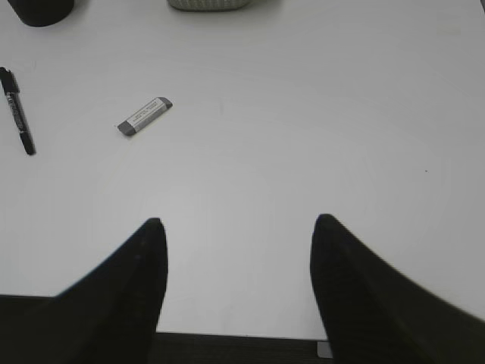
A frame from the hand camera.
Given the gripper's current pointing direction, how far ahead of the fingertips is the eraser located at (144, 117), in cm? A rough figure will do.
30
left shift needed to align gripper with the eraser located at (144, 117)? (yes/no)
yes
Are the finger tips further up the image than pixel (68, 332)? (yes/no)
yes
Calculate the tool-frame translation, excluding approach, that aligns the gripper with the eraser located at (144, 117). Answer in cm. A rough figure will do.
10 left, 5 down
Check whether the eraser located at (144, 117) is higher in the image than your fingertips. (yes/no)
yes
